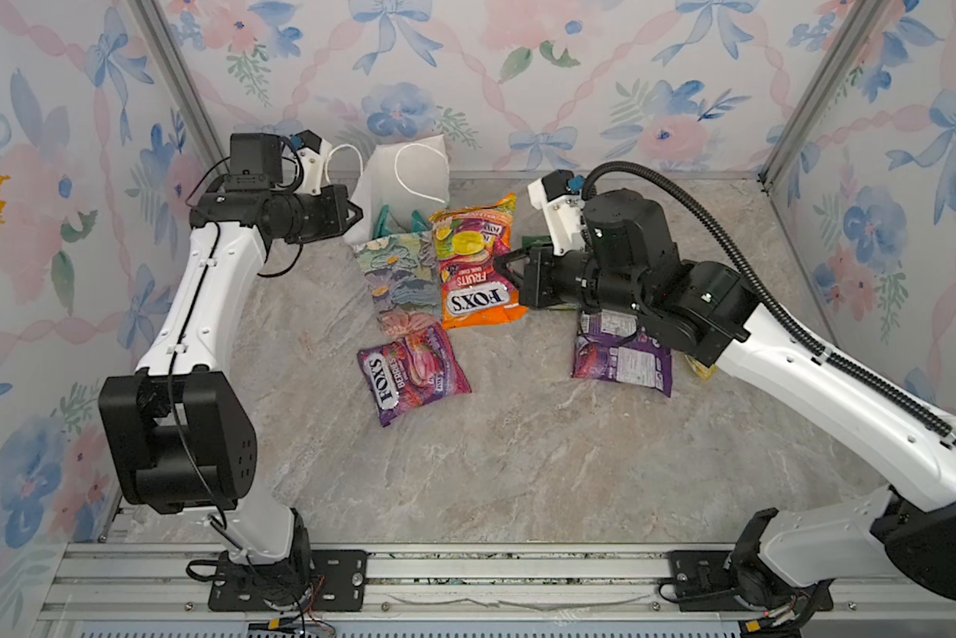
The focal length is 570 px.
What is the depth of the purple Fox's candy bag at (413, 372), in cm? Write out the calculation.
Edge pixels: (399, 337), (427, 406)
True size ≈ 12.1 cm
Size in the image = √((427 − 399)² + (406 − 337)²) = 74 px
Distance = focal length × true size ÷ size in the image = 570 × 12.1 ÷ 74 = 93.2 cm
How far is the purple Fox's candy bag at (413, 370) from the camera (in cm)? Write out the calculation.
Edge pixels: (370, 388), (456, 353)
True size ≈ 14.7 cm
Size in the image = √((456 − 370)² + (388 − 353)²) = 93 px
Distance = focal length × true size ÷ size in the image = 570 × 14.7 ÷ 93 = 90.1 cm
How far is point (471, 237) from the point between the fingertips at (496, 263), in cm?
4.7
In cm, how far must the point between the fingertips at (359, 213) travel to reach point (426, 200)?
10.5
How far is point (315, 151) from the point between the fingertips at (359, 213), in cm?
12.1
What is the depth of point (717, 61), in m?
1.055
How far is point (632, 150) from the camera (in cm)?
122.9
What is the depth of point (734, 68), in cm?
106.7
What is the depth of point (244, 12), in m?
0.980
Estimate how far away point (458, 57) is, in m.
1.061
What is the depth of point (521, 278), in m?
0.673
